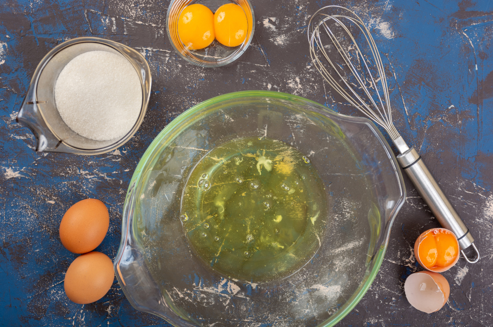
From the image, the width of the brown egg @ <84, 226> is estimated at 4.1 cm.
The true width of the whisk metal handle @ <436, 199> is 1.8 cm.
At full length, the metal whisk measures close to 27.9 cm.
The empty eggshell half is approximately 4.2 cm in width.
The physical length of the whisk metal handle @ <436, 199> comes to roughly 11.8 cm.
